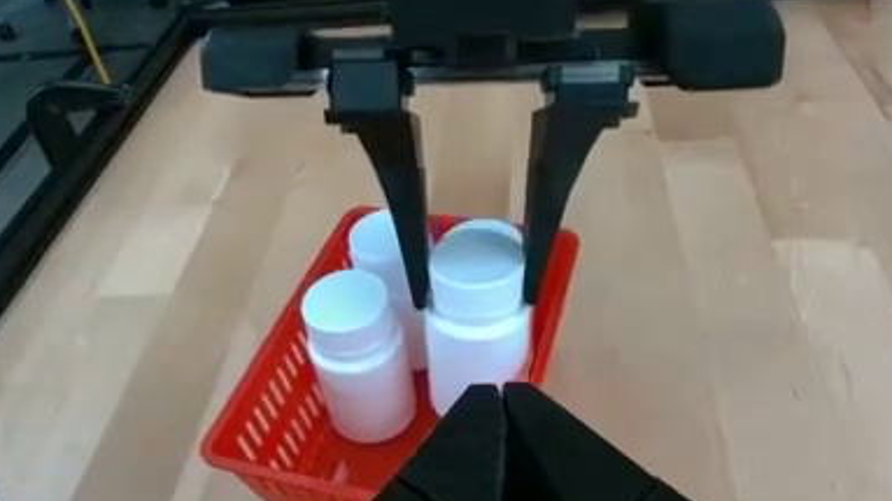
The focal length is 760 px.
**Question:** I'd like to know the width of the white cap at pixel [478, 257]. (Unit: centimeters)
**Answer:** 3.3 cm.

**Question:** How far does the camera sit from the basket at pixel [317, 455] (centimeters)?
**Answer:** 33.6 cm.

